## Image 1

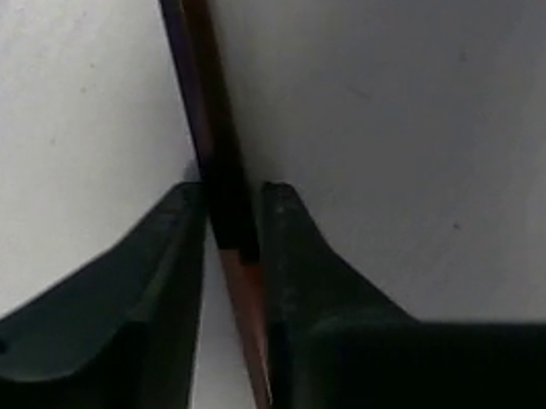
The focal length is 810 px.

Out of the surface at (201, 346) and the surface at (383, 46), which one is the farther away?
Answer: The surface at (201, 346).
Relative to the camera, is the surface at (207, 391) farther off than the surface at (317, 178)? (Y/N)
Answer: Y.
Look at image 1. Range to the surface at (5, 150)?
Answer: 14.5 cm.
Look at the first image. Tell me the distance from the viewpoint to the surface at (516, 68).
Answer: 14.0 cm.
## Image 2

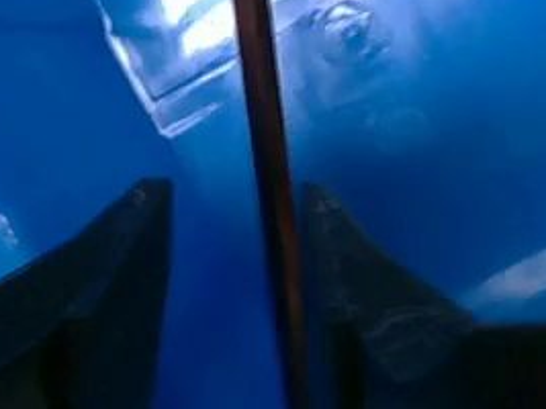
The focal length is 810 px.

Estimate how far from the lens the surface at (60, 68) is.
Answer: 20.0 cm.
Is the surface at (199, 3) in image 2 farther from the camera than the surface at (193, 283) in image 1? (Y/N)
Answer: Y.
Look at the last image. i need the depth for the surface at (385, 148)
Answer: 23.4 cm.
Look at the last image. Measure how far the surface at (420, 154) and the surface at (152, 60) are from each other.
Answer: 8.3 cm.
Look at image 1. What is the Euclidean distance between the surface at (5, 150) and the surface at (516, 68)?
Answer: 9.3 cm.
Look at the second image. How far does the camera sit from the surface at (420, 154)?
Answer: 23.3 cm.
